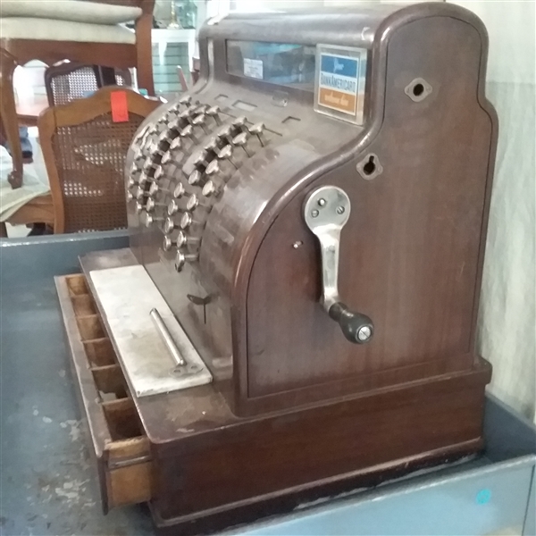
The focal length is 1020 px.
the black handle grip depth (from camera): 106.4 cm
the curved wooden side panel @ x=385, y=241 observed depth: 114.6 cm
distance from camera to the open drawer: 135.5 cm
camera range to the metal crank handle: 109.7 cm
